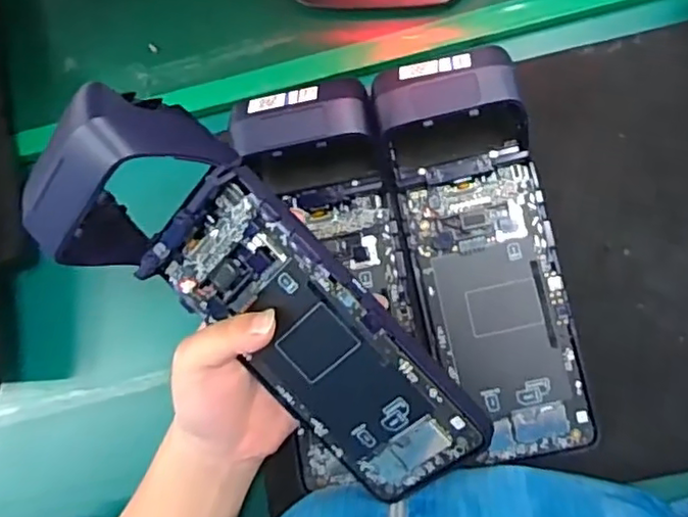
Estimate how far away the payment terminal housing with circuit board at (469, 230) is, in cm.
34.4
